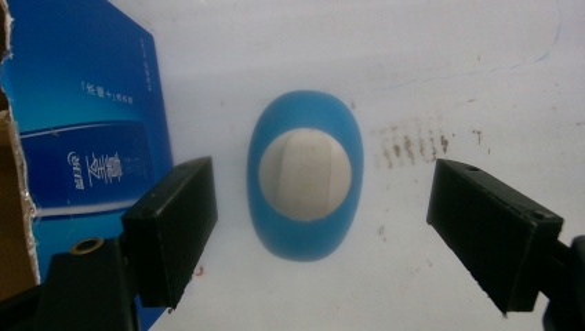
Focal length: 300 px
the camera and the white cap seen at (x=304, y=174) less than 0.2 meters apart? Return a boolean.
true

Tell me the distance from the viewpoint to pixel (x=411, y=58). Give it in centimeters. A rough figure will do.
28 centimeters

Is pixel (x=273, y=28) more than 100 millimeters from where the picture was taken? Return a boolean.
true

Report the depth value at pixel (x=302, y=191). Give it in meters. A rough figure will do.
0.10 meters

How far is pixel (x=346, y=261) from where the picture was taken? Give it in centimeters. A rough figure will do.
30 centimeters

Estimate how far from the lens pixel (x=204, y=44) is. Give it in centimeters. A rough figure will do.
29 centimeters

